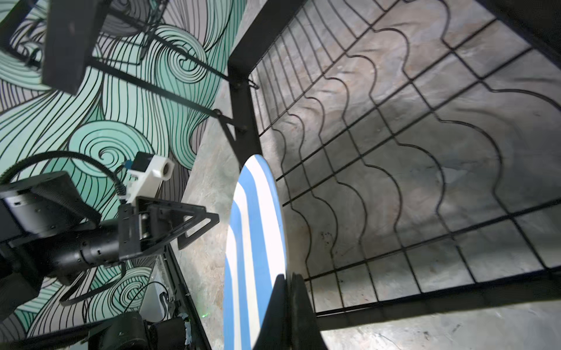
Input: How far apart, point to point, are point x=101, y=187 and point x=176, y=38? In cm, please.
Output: About 40.2 cm.
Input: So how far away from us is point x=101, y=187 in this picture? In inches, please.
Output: About 19.7 in.
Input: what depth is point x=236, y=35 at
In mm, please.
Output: 538 mm.
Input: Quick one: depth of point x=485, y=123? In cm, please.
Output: It's 15.2 cm away.
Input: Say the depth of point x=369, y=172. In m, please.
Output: Somewhere near 0.204 m.
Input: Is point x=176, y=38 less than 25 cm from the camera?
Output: No.
